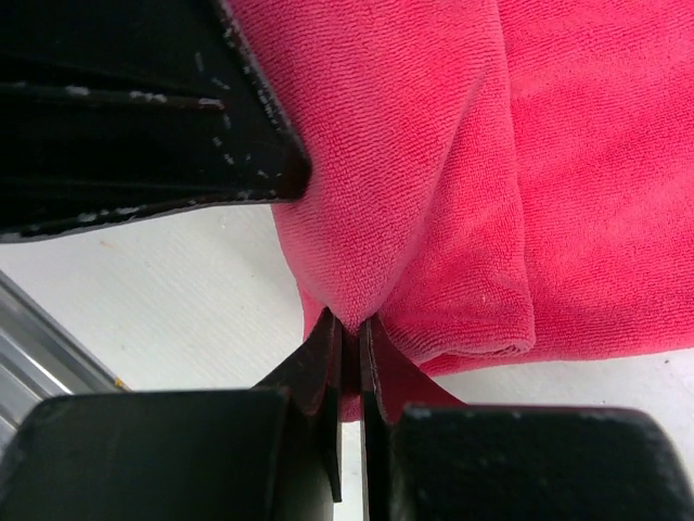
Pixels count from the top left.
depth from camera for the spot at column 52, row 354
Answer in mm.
223mm, roughly.
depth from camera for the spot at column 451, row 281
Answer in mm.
143mm, roughly.
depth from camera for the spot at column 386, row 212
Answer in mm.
121mm, roughly.
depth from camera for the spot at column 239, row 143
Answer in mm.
96mm, roughly.
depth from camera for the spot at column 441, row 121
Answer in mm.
124mm, roughly.
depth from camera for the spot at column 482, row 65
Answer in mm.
130mm, roughly.
